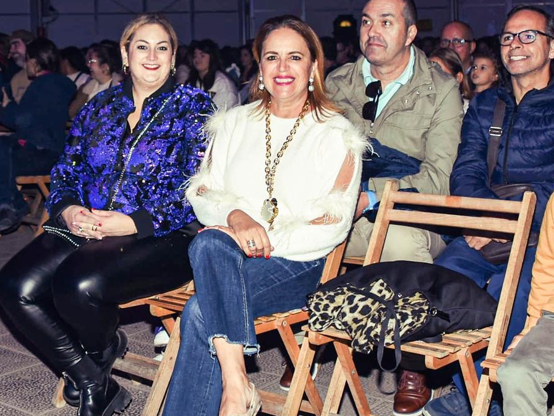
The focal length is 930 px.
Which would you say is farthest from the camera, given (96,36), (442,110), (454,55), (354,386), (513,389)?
(96,36)

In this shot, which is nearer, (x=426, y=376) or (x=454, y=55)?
(x=426, y=376)

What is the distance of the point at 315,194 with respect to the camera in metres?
3.30

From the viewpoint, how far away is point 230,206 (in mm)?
3350

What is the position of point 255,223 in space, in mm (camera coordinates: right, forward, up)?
(-78, 3209, -51)

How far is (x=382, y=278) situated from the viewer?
3.05m

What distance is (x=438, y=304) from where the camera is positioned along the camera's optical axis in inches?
119

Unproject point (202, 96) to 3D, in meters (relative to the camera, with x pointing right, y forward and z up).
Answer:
(-0.30, 3.69, 0.44)

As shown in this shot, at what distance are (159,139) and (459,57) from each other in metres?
3.36

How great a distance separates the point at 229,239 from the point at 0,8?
15155mm

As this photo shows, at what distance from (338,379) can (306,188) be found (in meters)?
0.66

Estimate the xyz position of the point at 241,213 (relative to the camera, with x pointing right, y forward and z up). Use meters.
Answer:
(-0.13, 3.25, -0.02)

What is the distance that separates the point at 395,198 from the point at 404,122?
54 cm

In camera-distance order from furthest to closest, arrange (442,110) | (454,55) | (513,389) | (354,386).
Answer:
(454,55), (442,110), (354,386), (513,389)

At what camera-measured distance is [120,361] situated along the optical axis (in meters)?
3.79

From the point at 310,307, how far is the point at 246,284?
0.24m

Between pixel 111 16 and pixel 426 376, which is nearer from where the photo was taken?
pixel 426 376

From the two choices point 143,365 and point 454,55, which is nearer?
point 143,365

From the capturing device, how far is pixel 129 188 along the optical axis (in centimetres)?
355

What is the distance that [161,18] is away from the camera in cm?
365

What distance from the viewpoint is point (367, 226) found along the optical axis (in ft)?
12.8

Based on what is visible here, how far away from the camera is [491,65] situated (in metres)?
5.56

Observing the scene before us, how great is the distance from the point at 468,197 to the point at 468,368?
68 cm
